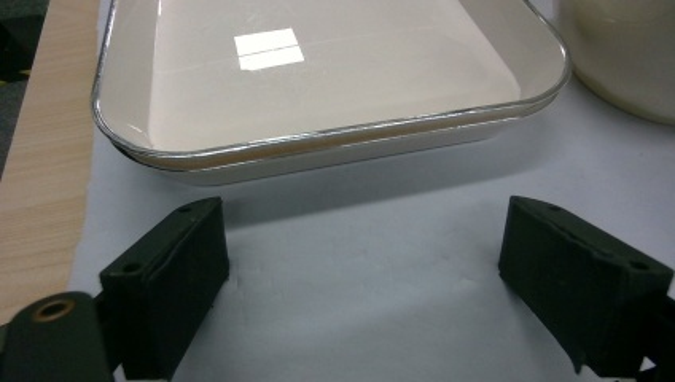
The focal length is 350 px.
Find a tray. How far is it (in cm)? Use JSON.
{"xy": [335, 88], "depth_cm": 13.7}
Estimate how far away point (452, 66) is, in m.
0.146
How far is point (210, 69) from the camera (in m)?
0.140
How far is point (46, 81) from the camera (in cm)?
16.2
